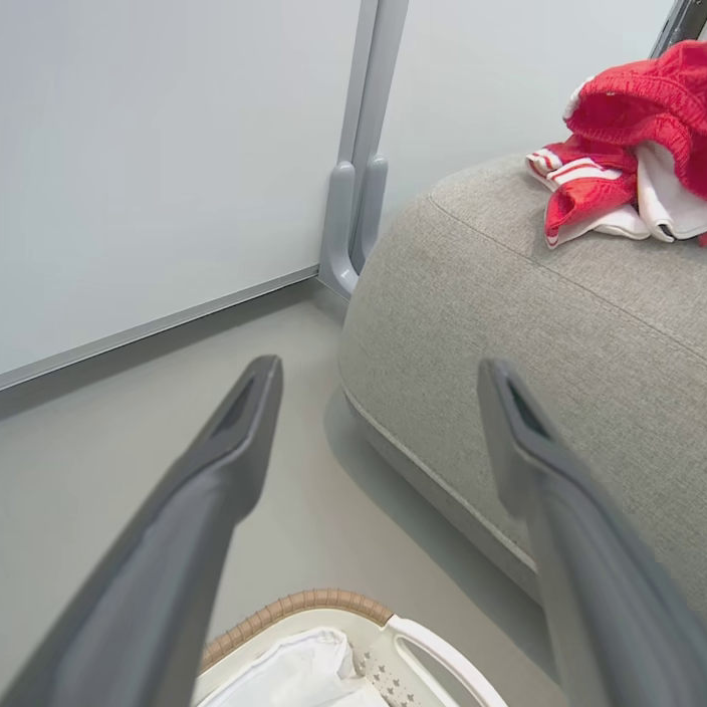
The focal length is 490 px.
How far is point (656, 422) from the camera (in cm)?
29.9
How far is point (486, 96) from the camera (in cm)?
82.1
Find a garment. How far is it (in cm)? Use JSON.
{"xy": [689, 116], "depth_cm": 31.8}
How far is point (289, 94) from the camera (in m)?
0.549
